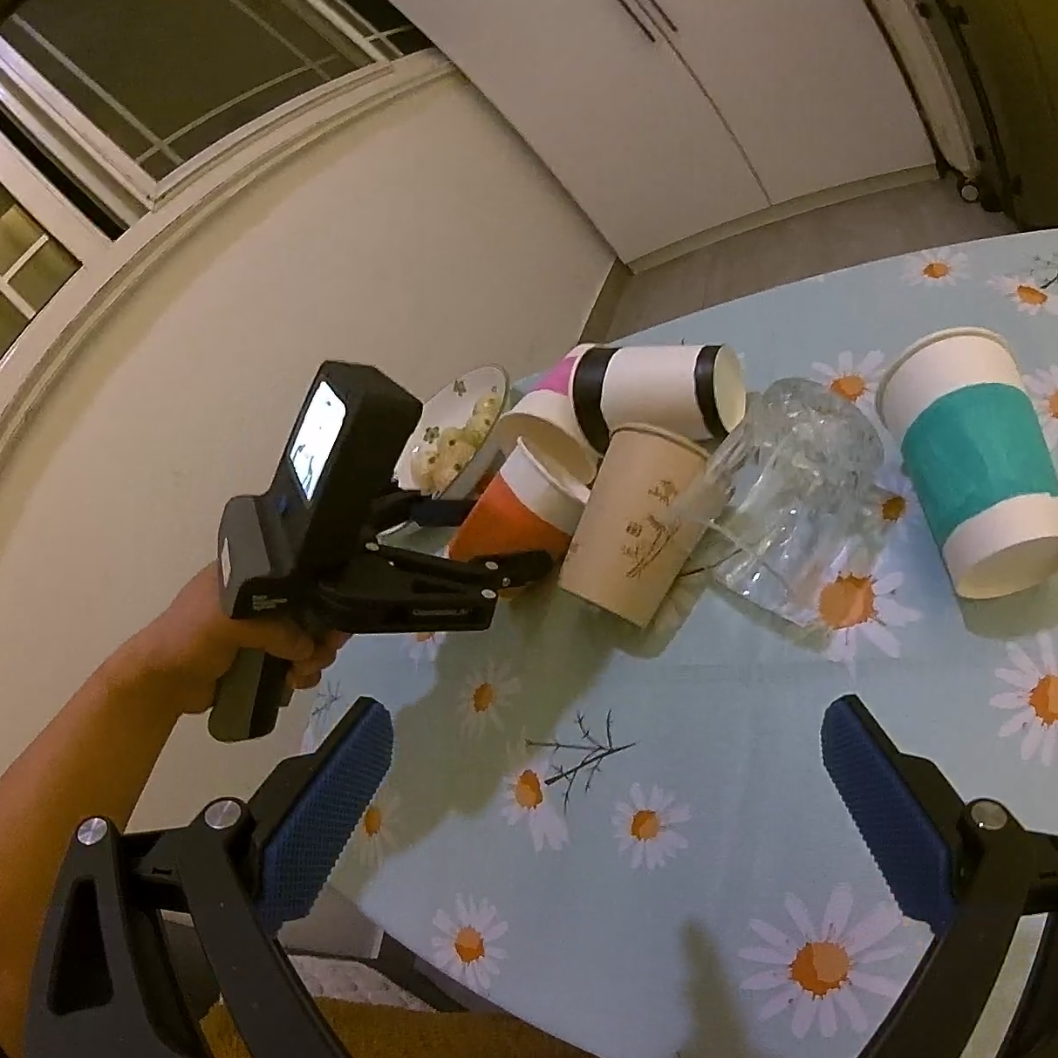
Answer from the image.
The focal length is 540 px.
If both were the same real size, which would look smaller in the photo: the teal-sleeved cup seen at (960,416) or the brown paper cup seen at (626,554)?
The brown paper cup.
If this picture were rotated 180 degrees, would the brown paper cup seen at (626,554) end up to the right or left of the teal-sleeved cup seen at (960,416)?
Right.
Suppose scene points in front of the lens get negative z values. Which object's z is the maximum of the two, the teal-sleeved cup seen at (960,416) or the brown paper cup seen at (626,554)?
The teal-sleeved cup.
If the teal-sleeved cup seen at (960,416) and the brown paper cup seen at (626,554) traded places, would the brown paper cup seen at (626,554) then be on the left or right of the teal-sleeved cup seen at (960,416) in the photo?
Right.
